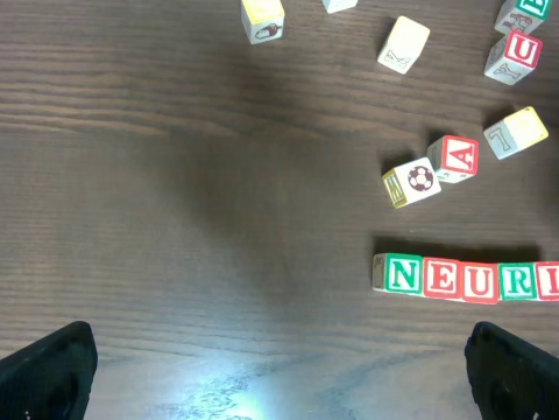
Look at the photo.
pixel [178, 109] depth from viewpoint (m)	0.326
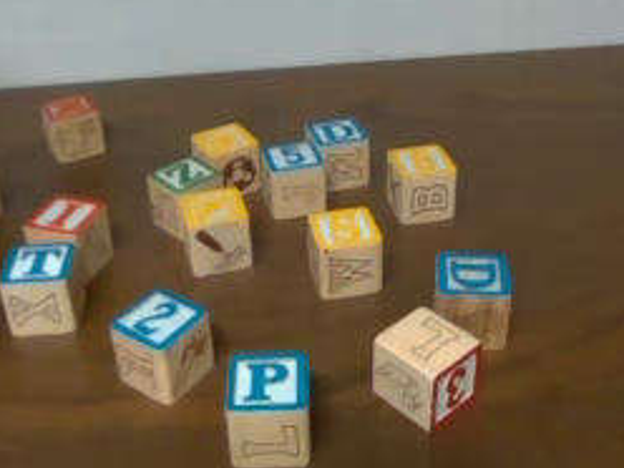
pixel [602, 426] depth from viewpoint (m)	0.321
